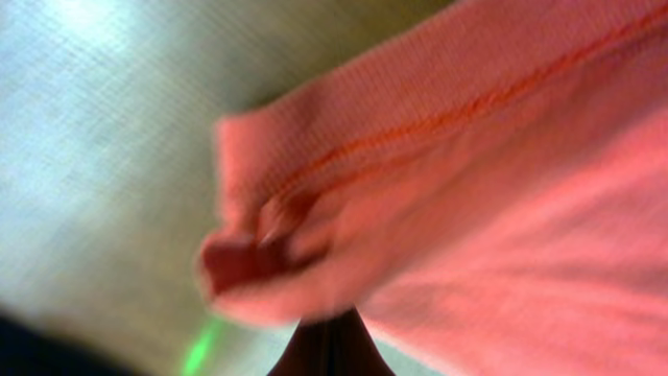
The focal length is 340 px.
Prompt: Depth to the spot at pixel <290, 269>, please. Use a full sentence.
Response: Measured from the camera, the spot at pixel <290, 269> is 10 cm away.

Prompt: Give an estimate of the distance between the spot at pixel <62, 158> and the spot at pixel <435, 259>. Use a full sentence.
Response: A string stretched from the spot at pixel <62, 158> to the spot at pixel <435, 259> would measure 11 cm.

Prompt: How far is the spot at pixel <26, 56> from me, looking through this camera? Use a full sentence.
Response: Along the camera's viewing axis, the spot at pixel <26, 56> is 8 cm out.

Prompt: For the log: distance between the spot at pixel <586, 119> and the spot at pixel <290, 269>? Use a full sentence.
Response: In the real scene, the spot at pixel <586, 119> and the spot at pixel <290, 269> are separated by 8 cm, point to point.

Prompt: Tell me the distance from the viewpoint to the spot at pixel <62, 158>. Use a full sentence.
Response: The spot at pixel <62, 158> lies at roughly 10 cm from the camera.

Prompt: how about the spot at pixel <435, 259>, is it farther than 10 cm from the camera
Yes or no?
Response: no

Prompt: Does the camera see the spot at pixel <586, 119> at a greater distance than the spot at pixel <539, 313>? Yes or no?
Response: no

